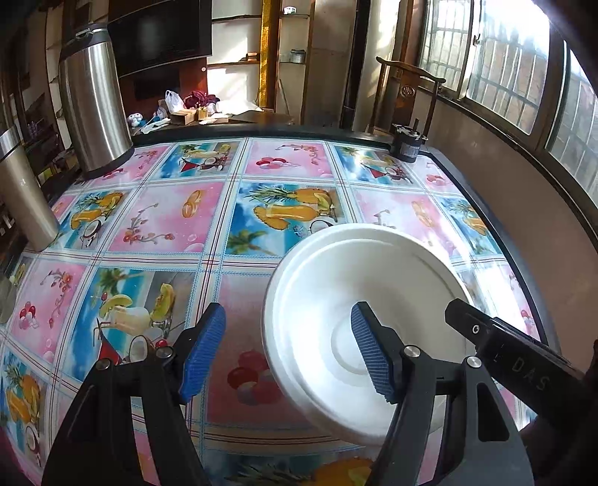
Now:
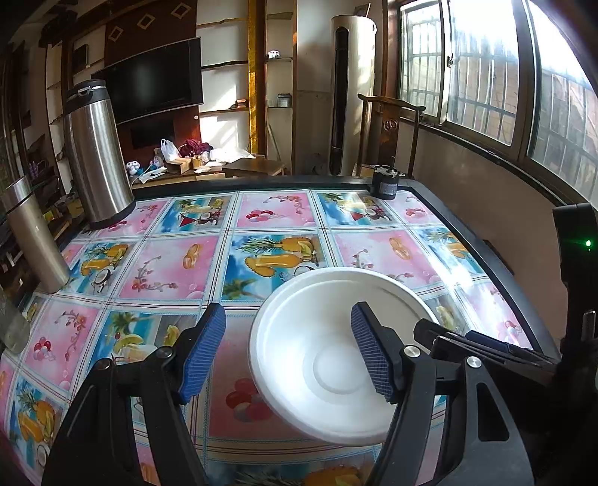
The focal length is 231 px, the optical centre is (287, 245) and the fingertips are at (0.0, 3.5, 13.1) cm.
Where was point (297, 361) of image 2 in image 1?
[314, 333]
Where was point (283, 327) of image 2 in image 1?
[299, 293]
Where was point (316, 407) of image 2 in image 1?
[333, 391]
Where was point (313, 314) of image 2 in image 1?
[333, 277]
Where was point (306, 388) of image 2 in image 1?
[323, 366]
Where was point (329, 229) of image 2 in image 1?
[348, 183]
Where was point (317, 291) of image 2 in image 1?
[339, 250]
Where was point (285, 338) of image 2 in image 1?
[301, 306]
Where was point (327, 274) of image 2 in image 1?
[352, 231]
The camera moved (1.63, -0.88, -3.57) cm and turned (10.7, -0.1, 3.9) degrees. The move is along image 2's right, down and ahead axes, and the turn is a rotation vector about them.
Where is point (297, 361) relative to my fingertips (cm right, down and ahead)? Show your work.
Same point in image 1: (314, 333)
Lens distortion: small
With the camera's turn undone = (314, 333) rotated by (-10.7, 0.1, -3.9) degrees = (325, 384)
Disparity in x = 325 - 297 = 28 px
Pixels from centre = 325 - 287 = 38 px
Depth = (focal length × move right - pixels from centre × move ahead) / disparity = (231 × 1.63 - 38 × (-3.57)) / 28 = (376.53 - (-135.66)) / 28 = 512.19 / 28 = 18.3 cm
Right of the camera ≈ 0.9 cm
Down from the camera ≈ 10.1 cm
From the fingertips = (right, down, depth) - fingertips = (0.9, 10.1, 18.3) - (0.0, 3.5, 13.1) = (0.9, 6.6, 5.2) cm
Would closing now pinch that exact spot? no
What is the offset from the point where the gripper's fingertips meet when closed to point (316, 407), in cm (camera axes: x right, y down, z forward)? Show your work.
Same point in image 1: (333, 391)
Lens distortion: too large to triangulate
Estimated depth ≈ 14.2 cm
Right of the camera ≈ 2.3 cm
Down from the camera ≈ 12.3 cm
From the fingertips = (right, down, depth) - fingertips = (2.3, 12.3, 14.2) - (0.0, 3.5, 13.1) = (2.3, 8.8, 1.1) cm
Would closing now pinch that exact spot? no
